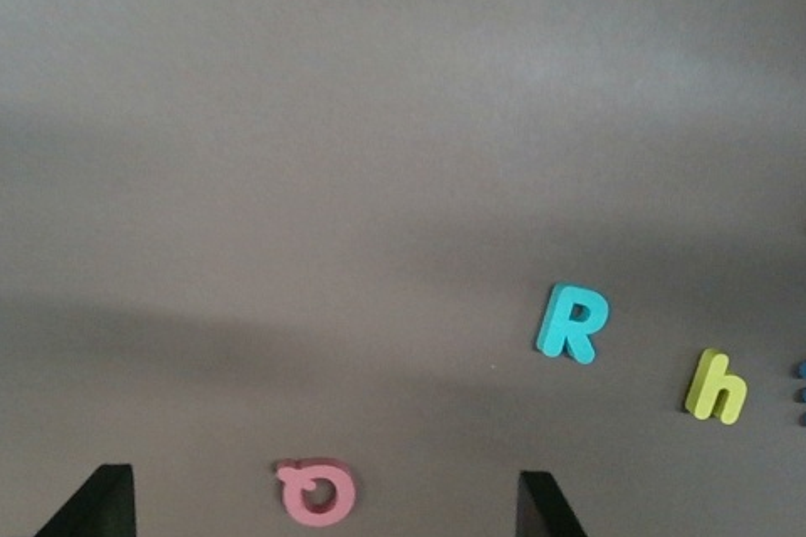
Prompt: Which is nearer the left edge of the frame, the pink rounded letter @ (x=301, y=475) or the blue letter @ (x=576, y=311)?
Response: The pink rounded letter.

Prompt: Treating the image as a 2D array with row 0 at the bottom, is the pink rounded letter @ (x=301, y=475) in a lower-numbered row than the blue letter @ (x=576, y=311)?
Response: Yes.

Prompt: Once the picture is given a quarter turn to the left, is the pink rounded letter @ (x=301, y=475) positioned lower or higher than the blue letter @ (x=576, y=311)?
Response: Lower.

